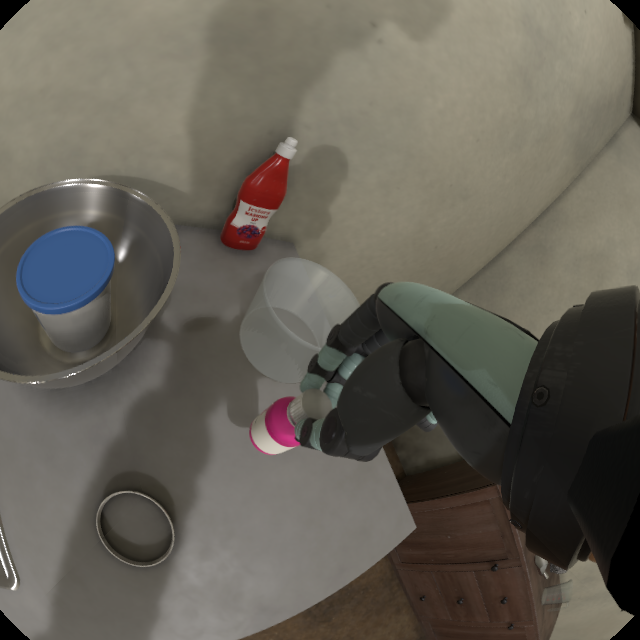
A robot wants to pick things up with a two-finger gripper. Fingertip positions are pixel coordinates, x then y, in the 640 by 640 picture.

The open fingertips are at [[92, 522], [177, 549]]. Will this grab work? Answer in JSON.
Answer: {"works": true}

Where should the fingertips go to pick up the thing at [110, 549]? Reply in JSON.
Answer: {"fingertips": [[99, 499], [174, 553]]}

